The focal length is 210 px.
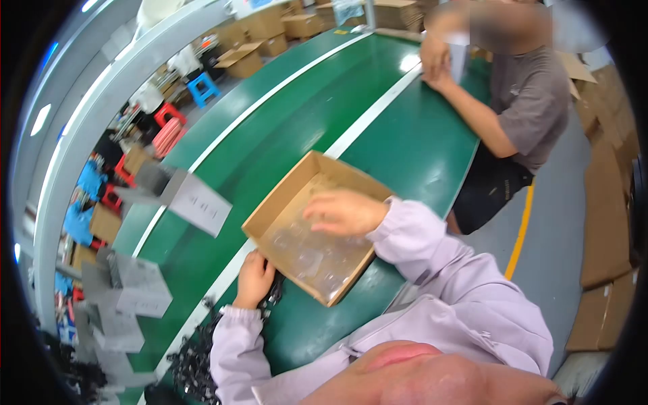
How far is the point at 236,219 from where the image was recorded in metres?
0.547

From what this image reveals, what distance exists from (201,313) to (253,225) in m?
0.293

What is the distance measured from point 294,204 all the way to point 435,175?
343 millimetres

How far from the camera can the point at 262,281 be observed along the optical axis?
1.200 feet

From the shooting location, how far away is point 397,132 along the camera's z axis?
52.2 cm

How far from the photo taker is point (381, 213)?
0.306 meters

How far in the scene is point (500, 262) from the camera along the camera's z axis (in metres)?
0.977

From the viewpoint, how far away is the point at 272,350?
0.358 m

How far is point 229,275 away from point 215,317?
0.118 meters

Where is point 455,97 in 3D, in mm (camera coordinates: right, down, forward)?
(375, -327, 475)

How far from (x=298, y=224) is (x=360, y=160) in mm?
210

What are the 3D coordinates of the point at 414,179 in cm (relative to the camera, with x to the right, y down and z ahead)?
(19.4, -6.2, 45.3)

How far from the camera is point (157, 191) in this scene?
1.237 ft

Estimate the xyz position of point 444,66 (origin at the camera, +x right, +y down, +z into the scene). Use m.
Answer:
(0.359, -0.441, 0.470)

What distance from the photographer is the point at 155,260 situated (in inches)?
20.07

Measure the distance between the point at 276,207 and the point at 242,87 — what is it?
0.904m

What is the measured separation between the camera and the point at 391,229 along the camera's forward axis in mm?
295
